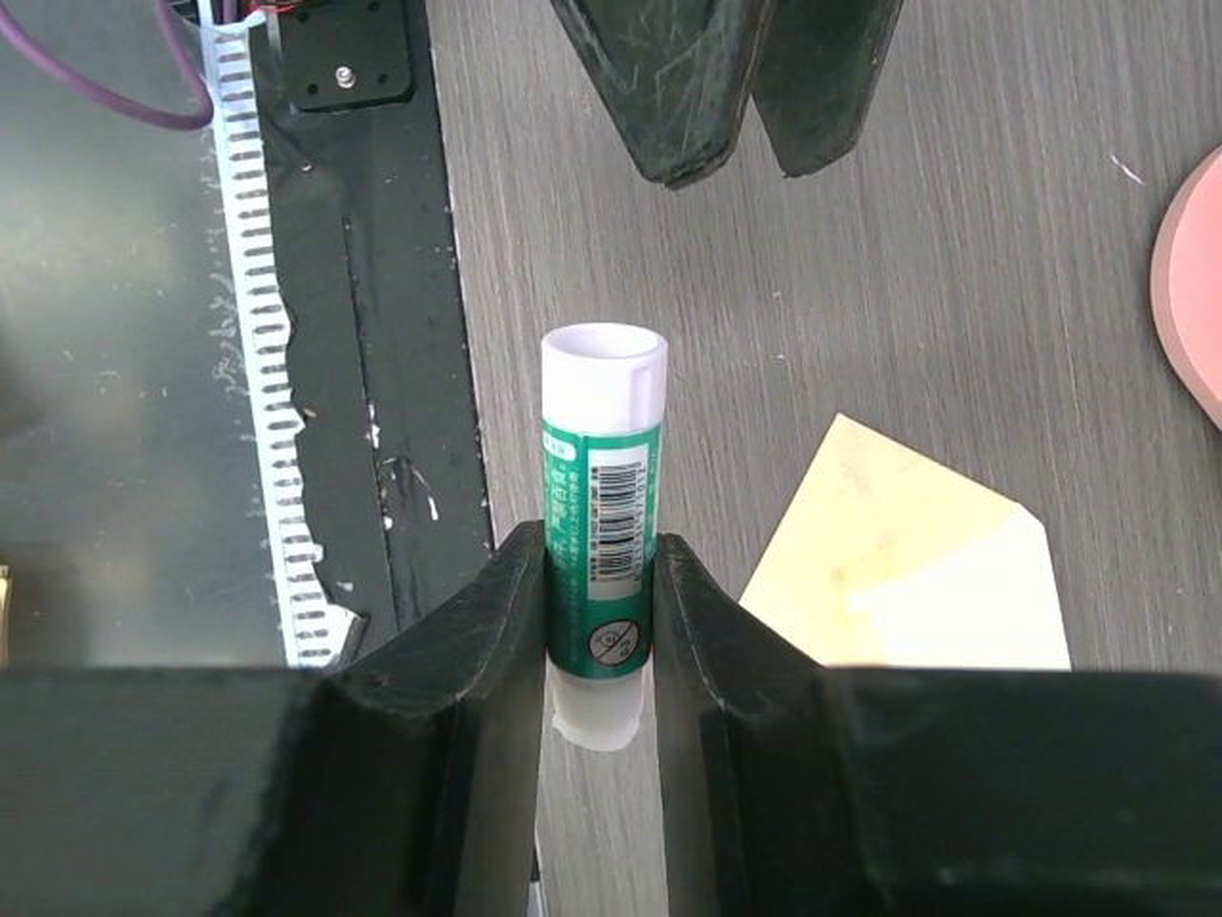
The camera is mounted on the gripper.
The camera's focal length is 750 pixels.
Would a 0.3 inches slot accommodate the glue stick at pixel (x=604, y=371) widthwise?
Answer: no
